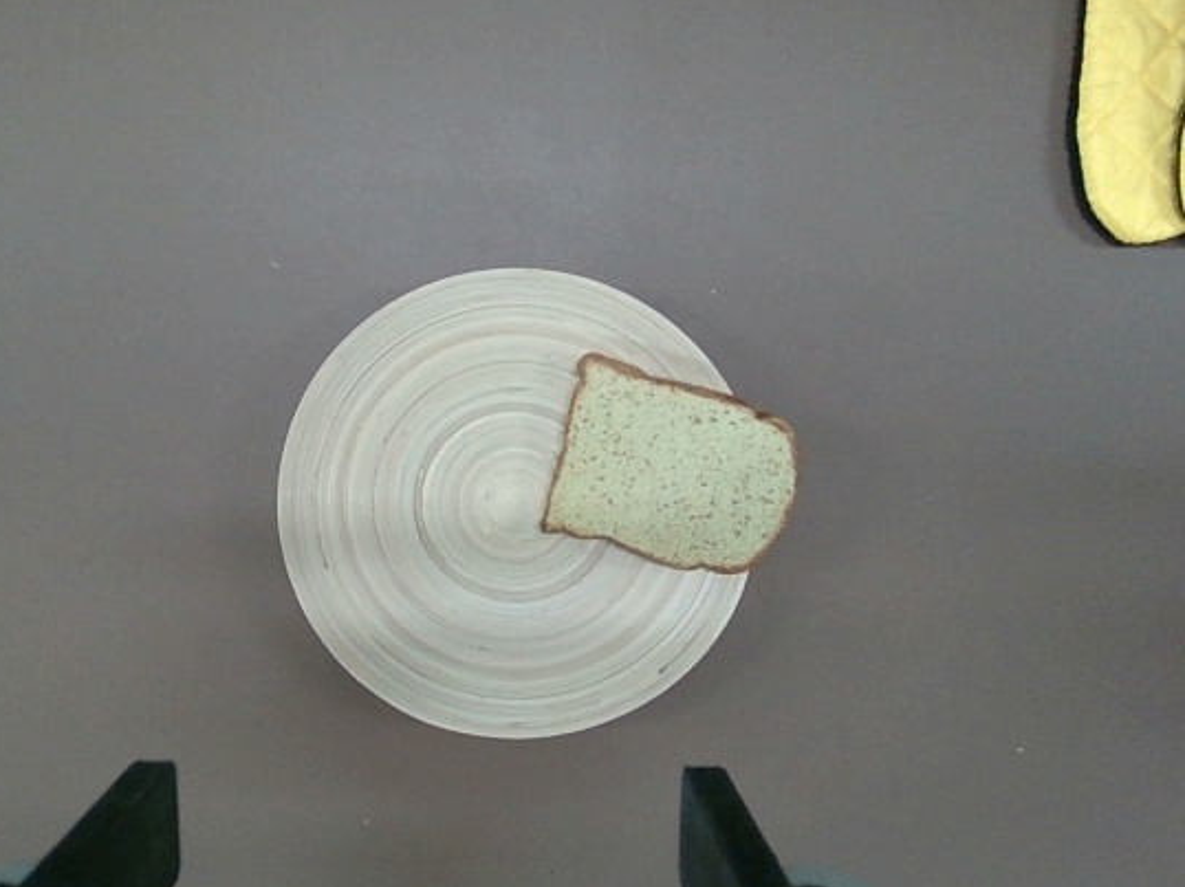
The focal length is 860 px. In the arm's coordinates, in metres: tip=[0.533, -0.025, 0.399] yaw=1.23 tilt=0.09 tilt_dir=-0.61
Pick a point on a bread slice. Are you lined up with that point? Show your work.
Bread slice: at (672, 472)
Going straight down, the gripper lands at: (485, 451)
Gap right in the picture ≈ 0.114 m
Gap up in the picture ≈ -0.008 m
Picture right, in the arm's axes = (cos(yaw), sin(yaw)) = (cos(1.23), sin(1.23)) = (0.334, 0.942)
Picture up, in the arm's axes = (-sin(yaw), cos(yaw)) = (-0.942, 0.334)
Move = gap right × picture right + gap up × picture up = 0.114 × (0.334, 0.942) + (-0.008) × (-0.942, 0.334) = (0.046, 0.105) m
Goal = tip + move = (0.533, -0.025) + (0.046, 0.105) = (0.579, 0.080) m
Distance to move = √(0.046² + 0.105²) = 0.115 m
Lined up (within 0.02 m)? 0.115 ≥ 0.02, so no
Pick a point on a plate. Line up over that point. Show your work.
Plate: at (487, 626)
Going straight down, the gripper lands at: (485, 451)
Gap right in the picture ≈ -0.001 m
Gap up in the picture ≈ -0.115 m
Picture right, in the arm's axes = (cos(yaw), sin(yaw)) = (cos(1.23), sin(1.23)) = (0.334, 0.942)
Picture up, in the arm's axes = (-sin(yaw), cos(yaw)) = (-0.942, 0.334)
Move = gap right × picture right + gap up × picture up = -0.001 × (0.334, 0.942) + (-0.115) × (-0.942, 0.334) = (0.108, -0.039) m
Goal = tip + move = (0.533, -0.025) + (0.108, -0.039) = (0.641, -0.064) m
Distance to move = √(0.108² + (-0.039)²) = 0.115 m
Lined up already (within 0.02 m)? 0.115 ≥ 0.02, so no
